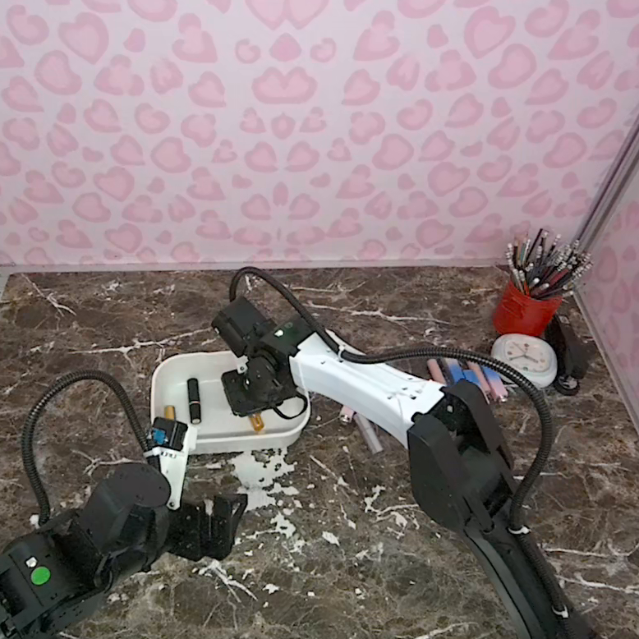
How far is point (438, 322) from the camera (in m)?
1.146
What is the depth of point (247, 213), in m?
1.189
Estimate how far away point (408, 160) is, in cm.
109.3
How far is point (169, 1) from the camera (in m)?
0.895
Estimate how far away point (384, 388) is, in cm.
64.1
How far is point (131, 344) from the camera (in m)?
1.120
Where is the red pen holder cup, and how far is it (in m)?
(515, 312), 1.061 m
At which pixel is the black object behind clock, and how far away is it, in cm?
(572, 352), 104.2 cm
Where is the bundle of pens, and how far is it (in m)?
(541, 266), 1.049 m
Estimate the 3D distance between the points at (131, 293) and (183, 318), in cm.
12.6
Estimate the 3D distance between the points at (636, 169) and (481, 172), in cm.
25.6
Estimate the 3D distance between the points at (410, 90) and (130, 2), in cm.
45.5
